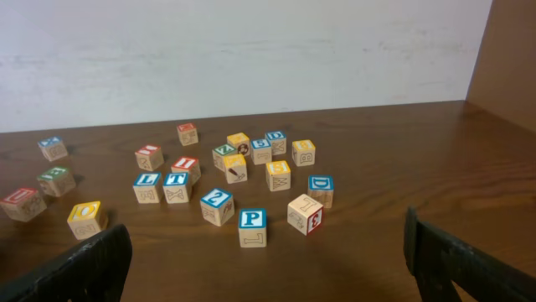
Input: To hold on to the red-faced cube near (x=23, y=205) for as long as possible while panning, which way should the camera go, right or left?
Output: Left
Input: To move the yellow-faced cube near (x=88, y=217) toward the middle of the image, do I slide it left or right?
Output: Right
